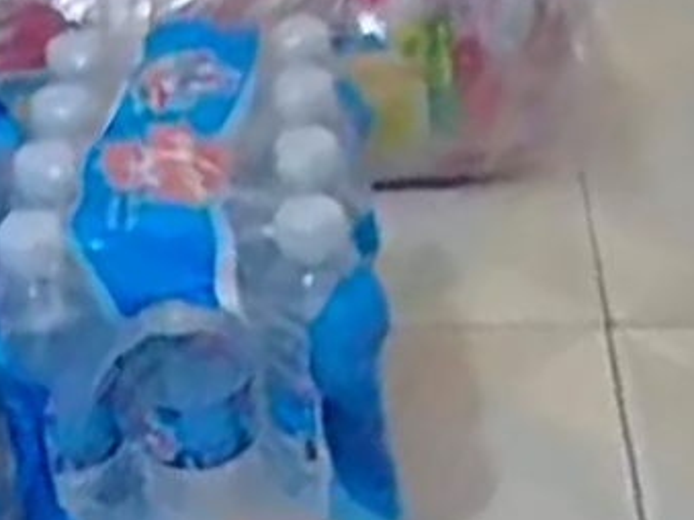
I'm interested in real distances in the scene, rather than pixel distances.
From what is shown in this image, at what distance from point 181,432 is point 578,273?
0.336m

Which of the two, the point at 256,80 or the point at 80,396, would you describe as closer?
the point at 80,396

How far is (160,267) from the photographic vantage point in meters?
0.671

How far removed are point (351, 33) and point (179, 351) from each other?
0.394 metres

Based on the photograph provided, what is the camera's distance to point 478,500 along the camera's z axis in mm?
898

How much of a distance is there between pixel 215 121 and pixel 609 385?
0.317 m

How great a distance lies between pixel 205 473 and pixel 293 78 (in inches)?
8.19

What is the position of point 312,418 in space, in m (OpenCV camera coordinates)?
(-0.016, 0.073, 0.703)

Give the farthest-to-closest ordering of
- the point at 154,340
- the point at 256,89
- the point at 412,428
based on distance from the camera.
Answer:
the point at 412,428
the point at 256,89
the point at 154,340

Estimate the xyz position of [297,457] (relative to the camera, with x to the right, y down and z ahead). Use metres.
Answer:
(-0.023, 0.092, 0.714)

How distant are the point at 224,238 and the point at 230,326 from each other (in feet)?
0.130

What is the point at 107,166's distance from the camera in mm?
719

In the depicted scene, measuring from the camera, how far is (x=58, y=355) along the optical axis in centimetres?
68.9

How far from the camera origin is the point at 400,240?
3.080 ft

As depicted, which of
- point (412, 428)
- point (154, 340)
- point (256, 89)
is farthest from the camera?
point (412, 428)

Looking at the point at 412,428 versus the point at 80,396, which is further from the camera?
the point at 412,428

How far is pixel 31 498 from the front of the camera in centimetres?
71.7

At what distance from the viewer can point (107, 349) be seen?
0.687 meters

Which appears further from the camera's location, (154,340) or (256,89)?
(256,89)

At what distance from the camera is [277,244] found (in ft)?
2.196

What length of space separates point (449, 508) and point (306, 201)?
0.298m

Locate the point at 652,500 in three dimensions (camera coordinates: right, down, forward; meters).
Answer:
(0.178, 0.141, 0.915)

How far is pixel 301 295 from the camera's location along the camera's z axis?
2.224ft
